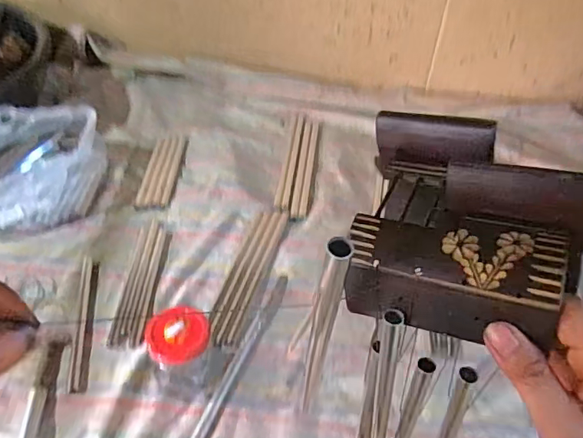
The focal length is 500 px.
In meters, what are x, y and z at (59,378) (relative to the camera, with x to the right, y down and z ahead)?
(-0.261, 0.179, 0.584)

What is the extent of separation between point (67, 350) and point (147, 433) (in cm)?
14.6

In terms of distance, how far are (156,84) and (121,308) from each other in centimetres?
50.0

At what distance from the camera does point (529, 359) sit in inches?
10.48

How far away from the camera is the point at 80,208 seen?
763 millimetres

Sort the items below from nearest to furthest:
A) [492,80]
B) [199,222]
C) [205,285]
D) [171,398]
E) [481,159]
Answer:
[481,159]
[171,398]
[205,285]
[199,222]
[492,80]

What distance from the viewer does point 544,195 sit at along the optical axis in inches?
11.13

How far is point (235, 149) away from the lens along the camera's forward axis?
87.0 cm

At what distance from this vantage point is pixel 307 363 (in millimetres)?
610

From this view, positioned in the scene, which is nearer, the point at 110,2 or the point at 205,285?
the point at 205,285

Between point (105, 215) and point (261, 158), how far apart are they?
0.26 m

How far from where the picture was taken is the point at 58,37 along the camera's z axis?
936mm

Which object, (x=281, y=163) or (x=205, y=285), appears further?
(x=281, y=163)

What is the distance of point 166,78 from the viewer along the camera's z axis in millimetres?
985

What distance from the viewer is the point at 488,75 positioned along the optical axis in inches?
36.81

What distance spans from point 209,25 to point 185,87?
127mm

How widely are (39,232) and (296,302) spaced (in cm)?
38.6

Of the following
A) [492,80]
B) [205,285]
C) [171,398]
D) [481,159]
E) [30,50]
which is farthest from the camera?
[492,80]

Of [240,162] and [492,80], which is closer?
[240,162]

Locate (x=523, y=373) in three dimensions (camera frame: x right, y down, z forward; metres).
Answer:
(0.124, 0.082, 0.267)

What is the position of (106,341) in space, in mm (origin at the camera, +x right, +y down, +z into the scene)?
(-222, 147, 619)

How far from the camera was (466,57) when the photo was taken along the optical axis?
92.1 centimetres

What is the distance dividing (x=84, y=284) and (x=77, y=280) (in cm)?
1.8
